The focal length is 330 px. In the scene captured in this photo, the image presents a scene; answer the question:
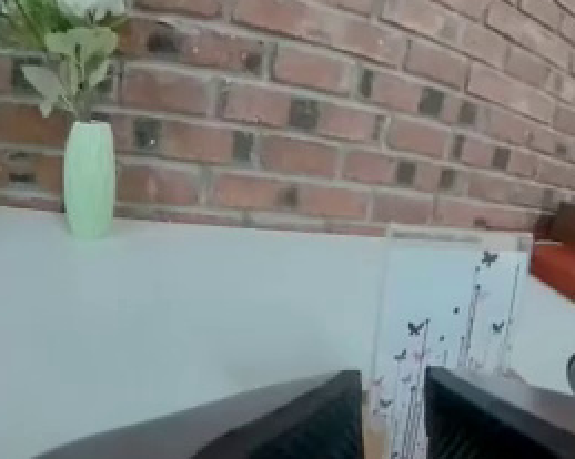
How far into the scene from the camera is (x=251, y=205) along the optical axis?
0.47 metres

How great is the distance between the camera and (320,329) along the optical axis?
288 mm

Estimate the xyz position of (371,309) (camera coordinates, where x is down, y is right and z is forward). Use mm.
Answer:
(82, 82, 325)

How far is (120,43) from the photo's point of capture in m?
0.37

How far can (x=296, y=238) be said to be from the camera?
18.60 inches

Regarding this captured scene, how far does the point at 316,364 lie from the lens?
24.6 centimetres

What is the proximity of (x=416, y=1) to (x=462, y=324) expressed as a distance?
46.1cm

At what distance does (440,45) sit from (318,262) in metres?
0.37

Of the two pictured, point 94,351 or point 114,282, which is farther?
point 114,282

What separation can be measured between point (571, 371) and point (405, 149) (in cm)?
42.2

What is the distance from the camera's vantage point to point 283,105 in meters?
0.43

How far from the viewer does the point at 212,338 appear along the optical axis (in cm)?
26.3

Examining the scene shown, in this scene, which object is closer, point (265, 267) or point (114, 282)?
point (114, 282)

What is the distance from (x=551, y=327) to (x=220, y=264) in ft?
1.27

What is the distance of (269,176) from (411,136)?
22.1 cm

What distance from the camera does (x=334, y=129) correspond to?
45.1cm

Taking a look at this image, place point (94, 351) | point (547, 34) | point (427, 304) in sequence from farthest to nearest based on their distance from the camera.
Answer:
point (547, 34) > point (94, 351) > point (427, 304)

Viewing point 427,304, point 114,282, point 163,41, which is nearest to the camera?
point 427,304

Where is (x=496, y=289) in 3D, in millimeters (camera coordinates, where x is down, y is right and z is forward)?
(32, 103, 145)

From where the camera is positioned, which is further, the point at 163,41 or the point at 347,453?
the point at 163,41

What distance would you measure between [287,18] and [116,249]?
1.099 feet

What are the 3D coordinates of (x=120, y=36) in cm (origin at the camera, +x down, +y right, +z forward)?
(-22.2, -21.0, 37.0)

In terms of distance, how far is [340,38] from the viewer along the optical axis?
40.5cm
